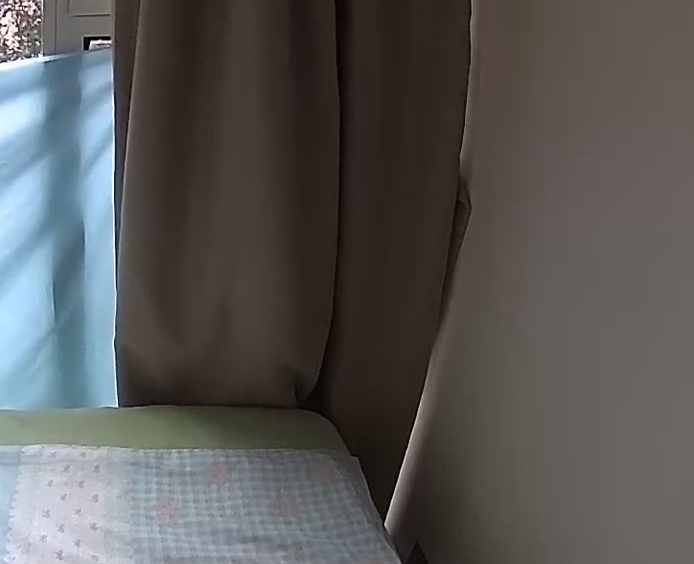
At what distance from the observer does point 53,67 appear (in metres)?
0.843

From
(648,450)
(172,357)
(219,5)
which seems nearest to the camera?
(648,450)

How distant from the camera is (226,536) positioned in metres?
0.666

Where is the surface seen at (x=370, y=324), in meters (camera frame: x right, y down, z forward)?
(0.038, 0.068, 0.955)

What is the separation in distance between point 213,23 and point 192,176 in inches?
8.90

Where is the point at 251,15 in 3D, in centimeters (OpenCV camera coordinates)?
(-9.7, -34.0, 68.5)

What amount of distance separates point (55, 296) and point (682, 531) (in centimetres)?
102.6

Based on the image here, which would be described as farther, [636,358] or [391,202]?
[391,202]

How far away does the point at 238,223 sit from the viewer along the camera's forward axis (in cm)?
83.2

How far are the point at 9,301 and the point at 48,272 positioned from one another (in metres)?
0.095

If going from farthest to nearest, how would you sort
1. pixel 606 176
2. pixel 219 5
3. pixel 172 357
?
1. pixel 172 357
2. pixel 219 5
3. pixel 606 176

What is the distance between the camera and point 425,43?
0.785 metres

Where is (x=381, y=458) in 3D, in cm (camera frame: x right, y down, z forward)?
(7.1, 31.8, 105.3)

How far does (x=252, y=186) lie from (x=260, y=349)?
10.47 inches

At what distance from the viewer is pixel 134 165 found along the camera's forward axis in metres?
0.788

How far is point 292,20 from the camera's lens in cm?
71.5

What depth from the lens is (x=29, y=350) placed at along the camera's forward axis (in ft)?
3.245

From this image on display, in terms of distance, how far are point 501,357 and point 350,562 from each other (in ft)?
1.148

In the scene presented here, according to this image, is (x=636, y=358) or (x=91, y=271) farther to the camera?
(x=91, y=271)

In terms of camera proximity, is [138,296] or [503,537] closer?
[503,537]

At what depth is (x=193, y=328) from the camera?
887 mm

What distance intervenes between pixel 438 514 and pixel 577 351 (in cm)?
41.1

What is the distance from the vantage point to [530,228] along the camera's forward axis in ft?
2.483
